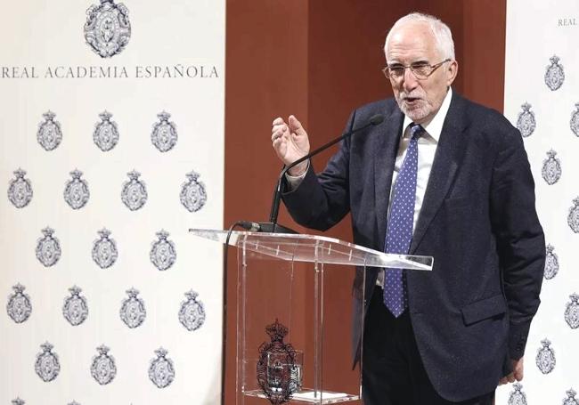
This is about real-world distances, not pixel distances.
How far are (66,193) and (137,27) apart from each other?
736mm

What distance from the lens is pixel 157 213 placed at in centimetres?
822

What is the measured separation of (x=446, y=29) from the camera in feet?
18.6

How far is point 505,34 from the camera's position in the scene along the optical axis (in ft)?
27.4

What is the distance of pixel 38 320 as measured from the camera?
842 cm

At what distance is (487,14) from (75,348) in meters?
2.20

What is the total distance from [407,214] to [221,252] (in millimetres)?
2735

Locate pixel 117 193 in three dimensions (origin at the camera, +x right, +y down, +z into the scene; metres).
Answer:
(-0.69, -0.04, 8.27)

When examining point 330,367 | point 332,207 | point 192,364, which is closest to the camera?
point 330,367

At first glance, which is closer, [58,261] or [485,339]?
[485,339]

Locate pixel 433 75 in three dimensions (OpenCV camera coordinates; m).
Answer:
(0.39, -0.34, 5.55)

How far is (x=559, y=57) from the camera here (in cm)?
793

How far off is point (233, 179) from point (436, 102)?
2924 millimetres

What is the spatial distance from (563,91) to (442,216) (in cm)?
256

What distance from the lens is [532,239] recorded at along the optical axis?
5.58m

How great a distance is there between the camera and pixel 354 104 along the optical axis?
902cm

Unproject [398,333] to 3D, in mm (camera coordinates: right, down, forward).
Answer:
(290, 348, 5504)

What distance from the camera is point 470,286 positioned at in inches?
216

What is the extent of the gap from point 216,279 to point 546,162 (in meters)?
1.37

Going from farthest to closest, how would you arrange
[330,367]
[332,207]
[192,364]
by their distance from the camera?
[192,364] > [332,207] > [330,367]

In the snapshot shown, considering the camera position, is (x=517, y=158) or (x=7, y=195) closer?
(x=517, y=158)

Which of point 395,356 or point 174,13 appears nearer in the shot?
point 395,356

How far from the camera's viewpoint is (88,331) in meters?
8.33
